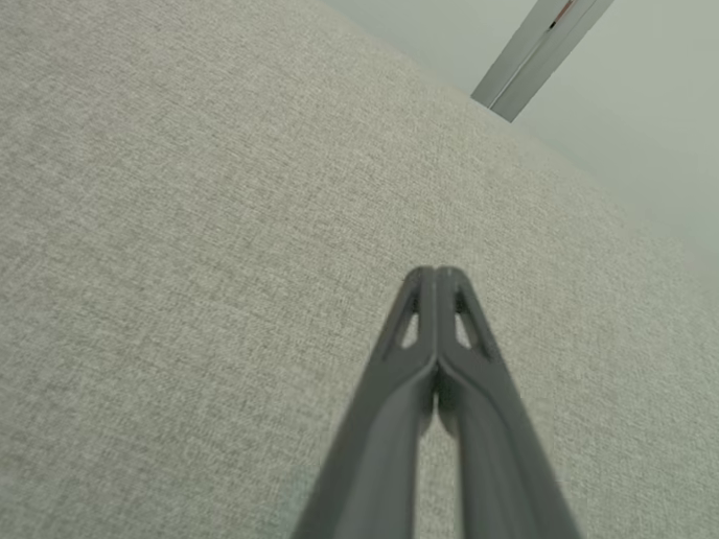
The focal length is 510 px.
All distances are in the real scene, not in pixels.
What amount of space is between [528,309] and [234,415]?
148 millimetres

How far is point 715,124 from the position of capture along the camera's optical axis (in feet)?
2.083

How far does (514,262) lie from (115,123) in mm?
190

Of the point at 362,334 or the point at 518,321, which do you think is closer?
the point at 362,334

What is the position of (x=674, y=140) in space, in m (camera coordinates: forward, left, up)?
(0.663, -0.441, 0.182)

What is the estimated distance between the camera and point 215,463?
149 mm

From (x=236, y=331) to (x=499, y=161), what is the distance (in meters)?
0.228

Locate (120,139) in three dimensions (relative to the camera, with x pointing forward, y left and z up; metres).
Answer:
(0.199, 0.088, 0.049)

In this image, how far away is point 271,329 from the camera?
17.8cm

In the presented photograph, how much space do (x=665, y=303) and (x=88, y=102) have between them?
0.333 meters

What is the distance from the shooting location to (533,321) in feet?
0.783

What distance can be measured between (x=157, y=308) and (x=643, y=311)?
0.266 m

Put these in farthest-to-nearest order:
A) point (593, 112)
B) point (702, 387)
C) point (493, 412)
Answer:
point (593, 112)
point (702, 387)
point (493, 412)

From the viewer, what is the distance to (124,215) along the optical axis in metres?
0.181

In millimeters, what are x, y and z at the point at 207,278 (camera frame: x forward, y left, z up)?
(179, 51, -3)

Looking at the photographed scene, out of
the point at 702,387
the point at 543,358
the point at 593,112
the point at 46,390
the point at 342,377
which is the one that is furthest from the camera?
the point at 593,112

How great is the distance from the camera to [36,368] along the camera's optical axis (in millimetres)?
144

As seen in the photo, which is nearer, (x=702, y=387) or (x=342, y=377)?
(x=342, y=377)

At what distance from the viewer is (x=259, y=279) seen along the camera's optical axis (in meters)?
0.188

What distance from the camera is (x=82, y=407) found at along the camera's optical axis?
0.471ft

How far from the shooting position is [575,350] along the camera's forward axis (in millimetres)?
240

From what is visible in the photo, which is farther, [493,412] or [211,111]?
[211,111]

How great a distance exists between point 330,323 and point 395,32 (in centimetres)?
57.7
